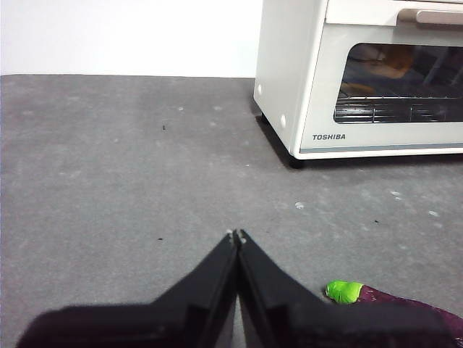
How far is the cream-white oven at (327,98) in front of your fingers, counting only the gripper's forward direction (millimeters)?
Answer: 262
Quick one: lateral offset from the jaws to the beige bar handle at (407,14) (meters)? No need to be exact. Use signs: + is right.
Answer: +0.16
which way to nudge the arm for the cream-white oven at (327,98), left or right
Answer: right
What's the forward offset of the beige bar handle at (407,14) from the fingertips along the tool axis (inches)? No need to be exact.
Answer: 9
